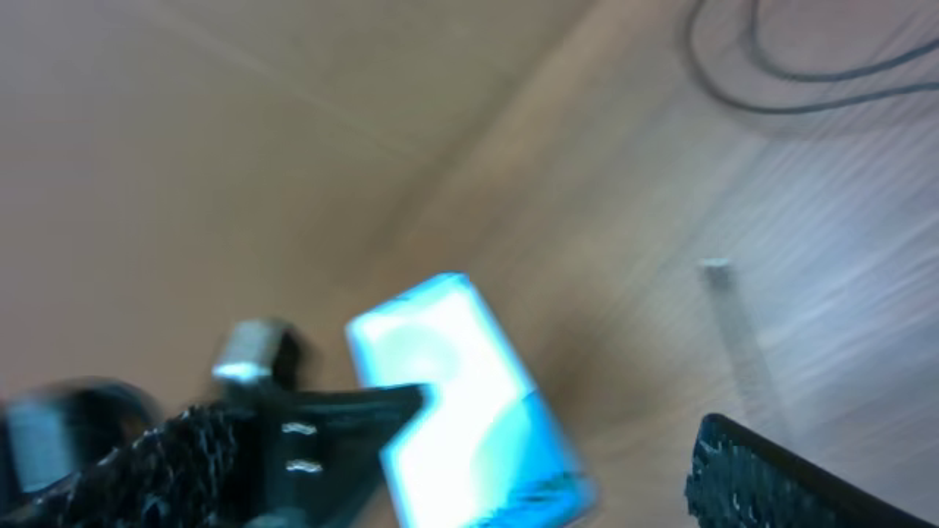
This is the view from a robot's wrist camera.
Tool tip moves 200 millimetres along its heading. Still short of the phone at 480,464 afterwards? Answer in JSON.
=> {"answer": false}
